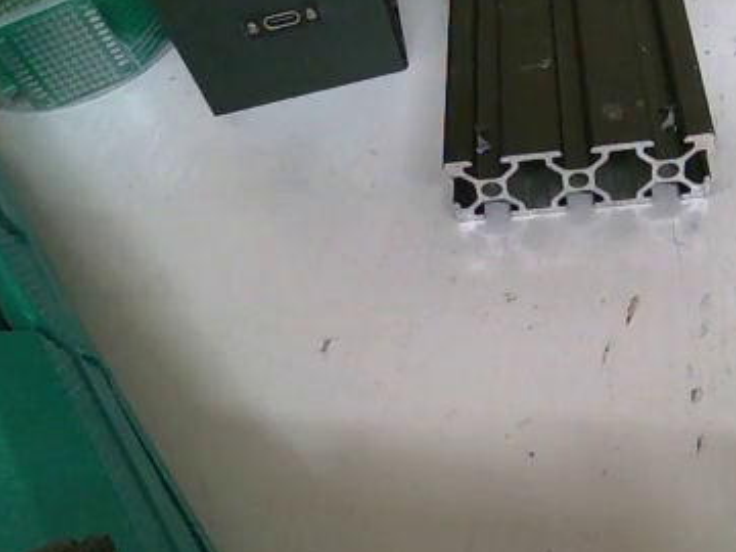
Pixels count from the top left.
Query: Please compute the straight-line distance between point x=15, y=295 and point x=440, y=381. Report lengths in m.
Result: Roughly 0.084 m
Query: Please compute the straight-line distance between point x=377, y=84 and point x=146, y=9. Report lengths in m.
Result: Roughly 0.079 m
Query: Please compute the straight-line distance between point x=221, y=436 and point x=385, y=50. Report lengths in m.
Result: Roughly 0.113 m
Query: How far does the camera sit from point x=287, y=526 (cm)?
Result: Roughly 15.6 cm
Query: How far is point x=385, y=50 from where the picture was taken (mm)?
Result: Roughly 222 mm
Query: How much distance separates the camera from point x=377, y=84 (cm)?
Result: Roughly 22.6 cm
